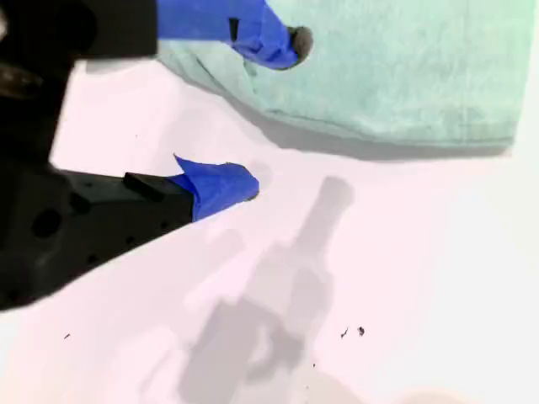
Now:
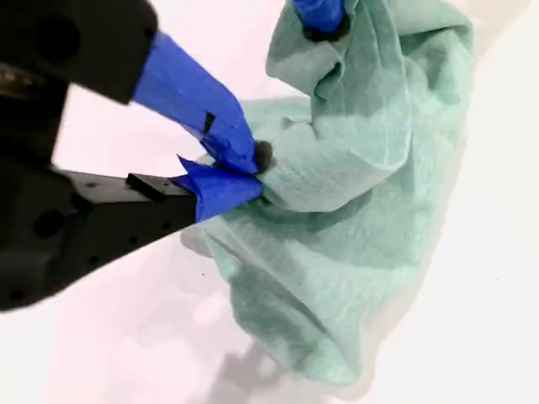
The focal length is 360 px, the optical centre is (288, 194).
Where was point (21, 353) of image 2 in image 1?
out of view
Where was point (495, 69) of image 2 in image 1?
out of view
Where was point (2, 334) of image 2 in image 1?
out of view
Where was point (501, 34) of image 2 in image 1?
out of view
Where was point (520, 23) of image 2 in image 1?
out of view
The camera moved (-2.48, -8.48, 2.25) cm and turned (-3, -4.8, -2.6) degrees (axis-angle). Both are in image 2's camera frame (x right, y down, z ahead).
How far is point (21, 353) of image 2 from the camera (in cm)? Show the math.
Same point in image 1: out of view, so can't triangulate
Estimated depth ~ 26.9 cm
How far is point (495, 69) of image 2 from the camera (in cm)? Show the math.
Same point in image 1: out of view, so can't triangulate
Estimated depth ~ 13.9 cm
